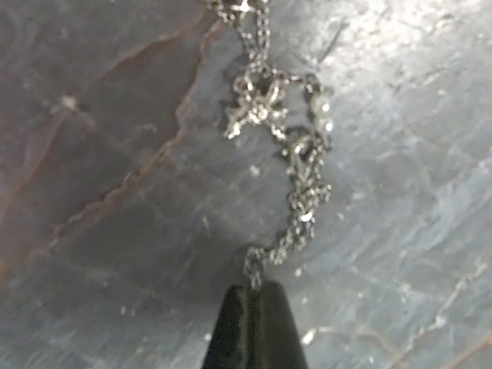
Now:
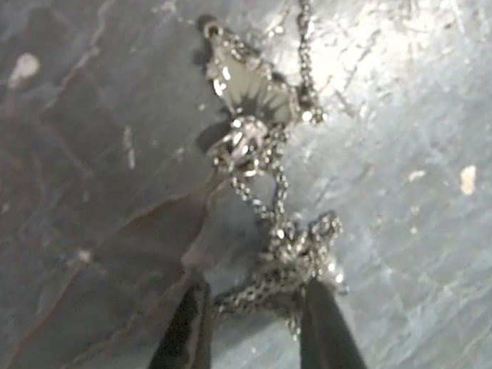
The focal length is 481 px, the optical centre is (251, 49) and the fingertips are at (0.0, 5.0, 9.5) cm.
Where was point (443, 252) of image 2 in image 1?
[478, 121]
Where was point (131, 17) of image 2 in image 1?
out of view
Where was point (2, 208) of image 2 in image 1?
out of view
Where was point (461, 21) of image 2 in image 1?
out of view
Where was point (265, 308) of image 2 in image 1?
[272, 176]
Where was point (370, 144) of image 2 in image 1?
out of view
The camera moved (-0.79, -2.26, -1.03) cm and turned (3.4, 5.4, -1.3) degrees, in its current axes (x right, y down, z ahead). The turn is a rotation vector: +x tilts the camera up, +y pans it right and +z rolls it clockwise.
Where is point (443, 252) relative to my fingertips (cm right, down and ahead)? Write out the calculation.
Match in image 1: (478, 121)
Lens distortion: small
Without the rotation = (478, 121) rotated by (-3.4, -5.4, 1.3) degrees = (425, 152)
Shift in y = 152 - 252 = -100 px
Pixels from centre = 152 - 49 = 103 px
Depth = (focal length * move down - pixels from centre * move ahead) / shift = (481 * (-2.26) - 103 * (-1.03)) / (-100) = (-1087.06 - (-106.09)) / (-100) = -980.97 / (-100) = 9.8 cm
Right of the camera ≈ 3.9 cm
Down from the camera ≈ 3.9 cm
From the fingertips = (right, down, depth) - fingertips = (3.9, 3.9, 9.8) - (0.0, 5.0, 9.5) = (3.9, -1.1, 0.3) cm
Between the fingers? maybe
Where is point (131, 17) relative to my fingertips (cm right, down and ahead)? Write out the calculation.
Match in image 1: out of view, so can't triangulate
Depth by eye ≈ 7.6 cm
Right of the camera = (x - centre x) * depth / focal length = (131 - 251) * 7.6 / 481 = -1.9 cm
Down from the camera = (y - centre y) * depth / focal length = (17 - 49) * 7.6 / 481 = -0.5 cm
From the fingertips = (right, down, depth) - fingertips = (-1.9, -0.5, 7.6) - (0.0, 5.0, 9.5) = (-1.9, -5.5, -1.9) cm
Between the fingers? no
